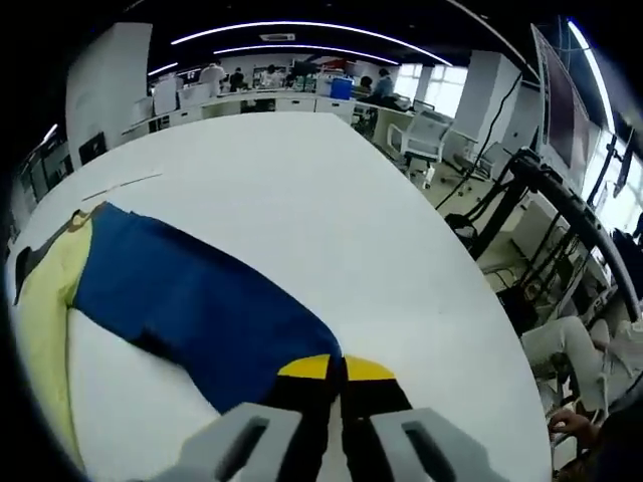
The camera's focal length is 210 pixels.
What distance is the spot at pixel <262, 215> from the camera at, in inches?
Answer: 8.6 in
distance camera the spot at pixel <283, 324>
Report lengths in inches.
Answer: 4.9 in
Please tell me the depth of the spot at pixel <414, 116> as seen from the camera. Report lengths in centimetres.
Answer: 155.6 cm
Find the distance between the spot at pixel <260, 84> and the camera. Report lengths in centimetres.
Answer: 368.9 cm
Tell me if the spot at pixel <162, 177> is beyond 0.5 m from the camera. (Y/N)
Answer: N
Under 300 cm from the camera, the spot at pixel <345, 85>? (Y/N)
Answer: Y
